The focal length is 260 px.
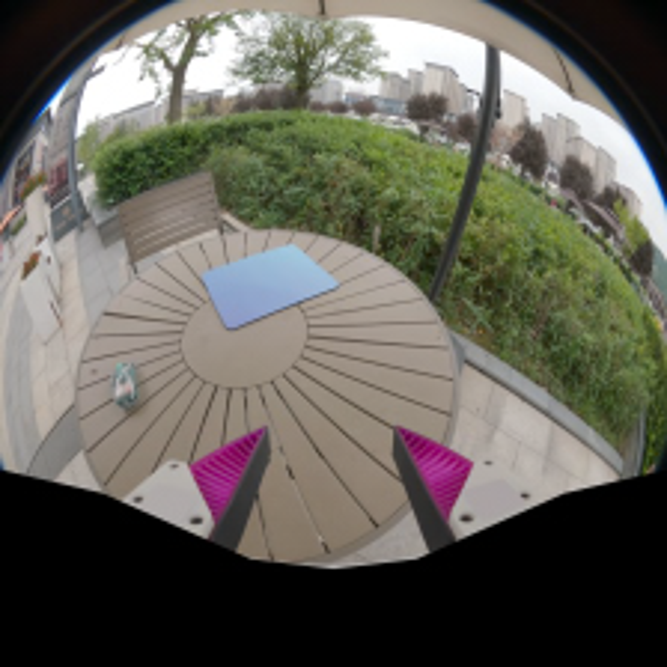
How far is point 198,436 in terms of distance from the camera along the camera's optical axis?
1.050 feet

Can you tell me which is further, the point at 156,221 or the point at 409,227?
the point at 409,227

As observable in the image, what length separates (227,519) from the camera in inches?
2.75

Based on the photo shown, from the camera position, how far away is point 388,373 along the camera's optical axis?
0.431 metres

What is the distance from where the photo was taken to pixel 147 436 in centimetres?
29.5

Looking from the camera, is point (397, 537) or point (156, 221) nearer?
point (397, 537)

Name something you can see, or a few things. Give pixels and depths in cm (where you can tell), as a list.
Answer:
- green hedge (448,209)
- round slatted wooden tabletop (299,373): 41.5 cm
- small mouse (126,385): 32.1 cm
- wooden bench (165,215): 87.8 cm

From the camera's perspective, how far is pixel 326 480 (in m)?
0.304

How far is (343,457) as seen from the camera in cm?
33.0

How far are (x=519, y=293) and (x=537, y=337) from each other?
1.208ft

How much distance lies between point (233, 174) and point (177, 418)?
263.4 cm

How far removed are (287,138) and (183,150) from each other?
141.4 cm

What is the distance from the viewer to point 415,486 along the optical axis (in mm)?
98

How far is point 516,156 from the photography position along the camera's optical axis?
6.651ft

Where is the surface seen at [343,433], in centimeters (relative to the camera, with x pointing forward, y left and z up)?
(35.7, -1.5, -14.5)

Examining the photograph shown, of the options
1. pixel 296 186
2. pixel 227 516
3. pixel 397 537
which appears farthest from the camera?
pixel 296 186

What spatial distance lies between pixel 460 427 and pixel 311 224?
6.086ft

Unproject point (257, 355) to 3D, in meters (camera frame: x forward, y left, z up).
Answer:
(0.429, 0.129, -0.040)
